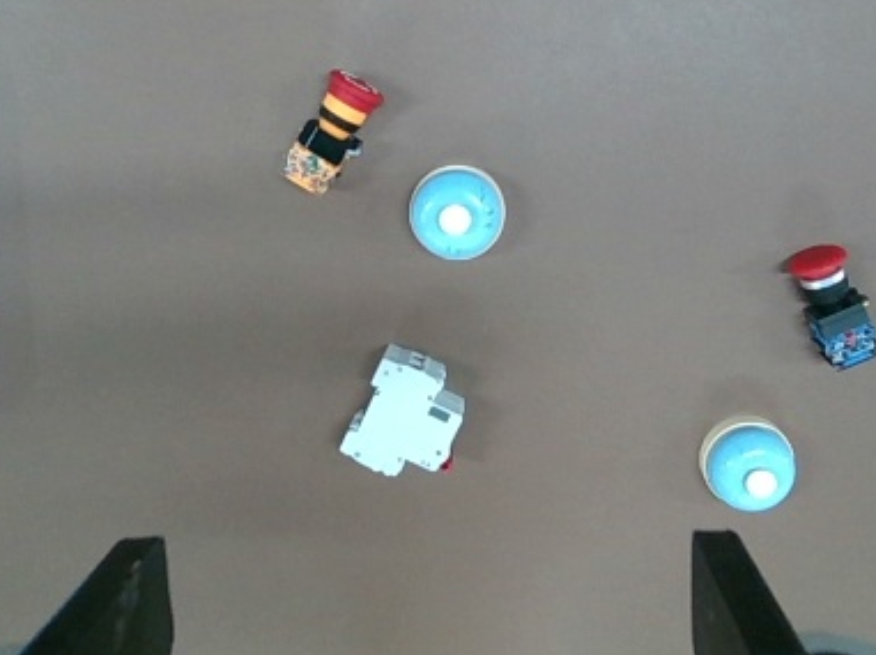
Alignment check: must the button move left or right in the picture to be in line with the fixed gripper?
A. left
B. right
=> B
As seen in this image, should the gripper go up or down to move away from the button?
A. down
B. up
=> A
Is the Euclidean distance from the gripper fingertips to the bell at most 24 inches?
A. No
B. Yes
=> B
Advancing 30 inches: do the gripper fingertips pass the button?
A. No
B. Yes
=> B
